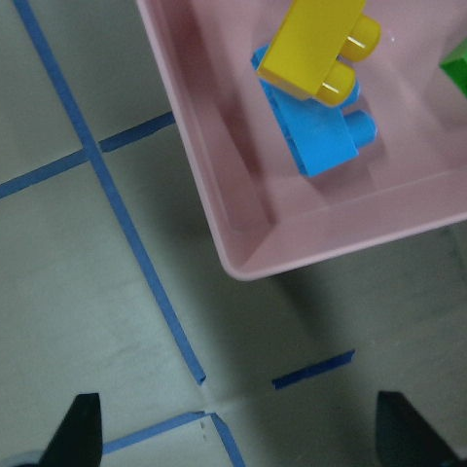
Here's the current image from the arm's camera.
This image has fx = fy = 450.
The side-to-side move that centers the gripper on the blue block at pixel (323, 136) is 7cm right.
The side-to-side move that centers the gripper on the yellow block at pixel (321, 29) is 6cm right.
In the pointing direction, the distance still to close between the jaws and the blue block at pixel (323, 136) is 18cm.
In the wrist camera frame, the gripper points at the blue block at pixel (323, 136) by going up.
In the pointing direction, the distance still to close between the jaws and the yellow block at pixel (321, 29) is 14cm.
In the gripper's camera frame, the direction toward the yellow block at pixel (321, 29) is up.
